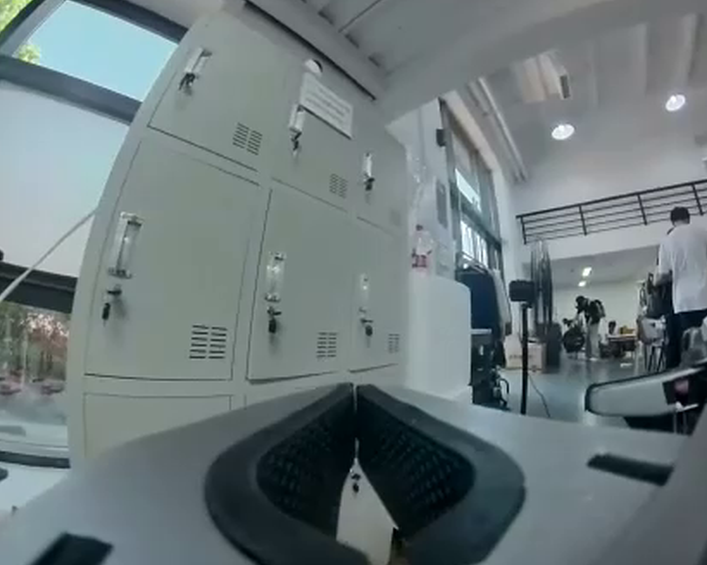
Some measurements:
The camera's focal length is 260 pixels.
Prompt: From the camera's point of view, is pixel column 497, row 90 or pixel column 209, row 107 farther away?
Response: pixel column 497, row 90

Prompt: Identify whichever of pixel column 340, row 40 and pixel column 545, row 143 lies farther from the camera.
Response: pixel column 545, row 143

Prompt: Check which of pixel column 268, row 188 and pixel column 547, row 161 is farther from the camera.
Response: pixel column 547, row 161

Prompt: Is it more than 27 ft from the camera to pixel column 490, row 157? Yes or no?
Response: no

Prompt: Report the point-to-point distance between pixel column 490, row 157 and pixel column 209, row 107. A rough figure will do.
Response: 20 ft

